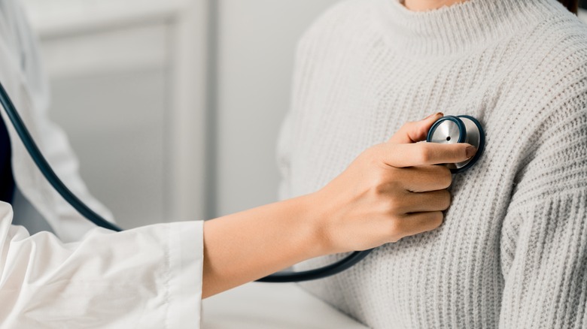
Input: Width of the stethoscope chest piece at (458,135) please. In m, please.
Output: ~0.048 m
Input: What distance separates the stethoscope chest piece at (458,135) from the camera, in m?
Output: ~0.845 m
